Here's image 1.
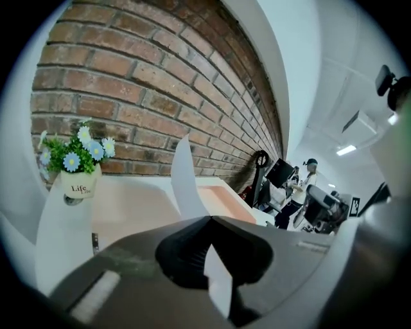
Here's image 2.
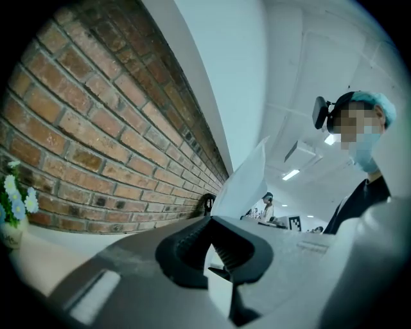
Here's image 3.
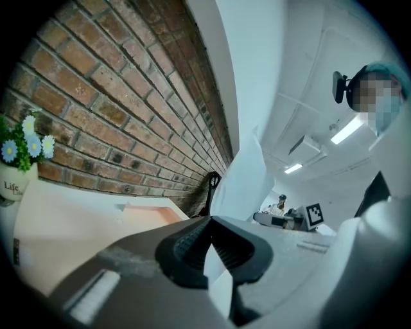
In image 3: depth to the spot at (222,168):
1.329 metres.
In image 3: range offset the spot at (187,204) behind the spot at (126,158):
0.640 metres.
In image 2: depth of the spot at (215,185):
1.147 metres.
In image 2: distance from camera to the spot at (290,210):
4.328 metres.
